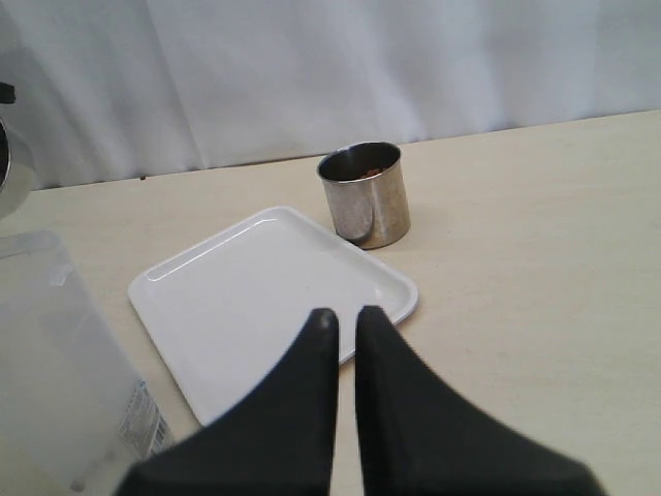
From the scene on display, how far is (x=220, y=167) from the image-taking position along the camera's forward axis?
0.779 meters

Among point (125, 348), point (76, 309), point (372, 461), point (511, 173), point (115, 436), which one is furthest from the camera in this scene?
point (511, 173)

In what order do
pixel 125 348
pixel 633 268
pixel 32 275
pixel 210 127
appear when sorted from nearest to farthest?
pixel 32 275 < pixel 633 268 < pixel 125 348 < pixel 210 127

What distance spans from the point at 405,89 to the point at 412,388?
0.618m

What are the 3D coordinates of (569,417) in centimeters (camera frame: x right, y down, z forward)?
(14.0, 11.1, 30.1)

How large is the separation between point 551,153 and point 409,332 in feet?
1.028

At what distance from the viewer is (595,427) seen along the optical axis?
0.293m

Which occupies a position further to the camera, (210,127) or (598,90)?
(210,127)

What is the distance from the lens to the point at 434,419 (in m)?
0.070

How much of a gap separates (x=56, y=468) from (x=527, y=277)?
1.125ft

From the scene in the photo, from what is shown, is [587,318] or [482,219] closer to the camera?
[587,318]

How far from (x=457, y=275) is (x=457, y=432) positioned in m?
0.379

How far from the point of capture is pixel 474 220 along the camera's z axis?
1.635 ft

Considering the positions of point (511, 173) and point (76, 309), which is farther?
point (511, 173)

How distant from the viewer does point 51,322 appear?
9.56 inches

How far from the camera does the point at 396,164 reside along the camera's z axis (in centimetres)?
46.5

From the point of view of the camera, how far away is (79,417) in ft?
0.874

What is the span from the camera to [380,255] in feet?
1.586

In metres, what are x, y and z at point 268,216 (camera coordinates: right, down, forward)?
(-0.073, -0.015, 0.596)

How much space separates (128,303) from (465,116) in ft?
1.518

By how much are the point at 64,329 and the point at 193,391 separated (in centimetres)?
15.4

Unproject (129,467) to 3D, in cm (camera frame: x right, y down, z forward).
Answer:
(-11.8, 14.0, 30.2)

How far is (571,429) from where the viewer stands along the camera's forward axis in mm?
295
